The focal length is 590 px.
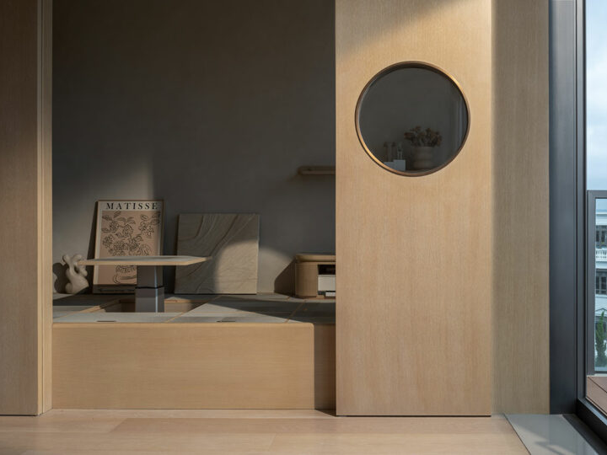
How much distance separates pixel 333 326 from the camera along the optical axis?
2908 mm

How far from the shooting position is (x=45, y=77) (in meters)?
2.88

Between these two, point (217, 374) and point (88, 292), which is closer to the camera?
point (217, 374)

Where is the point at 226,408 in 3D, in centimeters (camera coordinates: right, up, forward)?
(-38, -89, 293)

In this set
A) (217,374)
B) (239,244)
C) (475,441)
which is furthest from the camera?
(239,244)

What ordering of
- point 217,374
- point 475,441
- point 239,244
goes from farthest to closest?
point 239,244 → point 217,374 → point 475,441

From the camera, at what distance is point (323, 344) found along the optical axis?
9.53 ft

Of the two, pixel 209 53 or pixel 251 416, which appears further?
pixel 209 53

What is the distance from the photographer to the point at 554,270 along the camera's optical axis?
2781 millimetres

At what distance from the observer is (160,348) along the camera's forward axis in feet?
9.65

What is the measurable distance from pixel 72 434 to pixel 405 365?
1518 millimetres

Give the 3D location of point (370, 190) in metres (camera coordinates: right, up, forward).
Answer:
(0.31, 0.18, 2.77)

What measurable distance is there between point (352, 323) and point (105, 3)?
12.1ft

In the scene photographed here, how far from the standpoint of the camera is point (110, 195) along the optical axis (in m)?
4.96

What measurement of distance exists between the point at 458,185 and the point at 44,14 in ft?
6.99

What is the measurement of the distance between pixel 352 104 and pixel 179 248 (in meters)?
2.47

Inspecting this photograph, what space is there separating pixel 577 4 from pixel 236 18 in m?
2.84

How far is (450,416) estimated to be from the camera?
2.77 meters

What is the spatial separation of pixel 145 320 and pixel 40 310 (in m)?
0.51

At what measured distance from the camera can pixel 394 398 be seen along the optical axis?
2774 mm

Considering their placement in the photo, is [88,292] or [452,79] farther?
[88,292]

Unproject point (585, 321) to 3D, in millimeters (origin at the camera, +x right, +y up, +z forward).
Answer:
(1320, -440, 2747)

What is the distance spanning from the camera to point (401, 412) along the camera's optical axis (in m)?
2.78
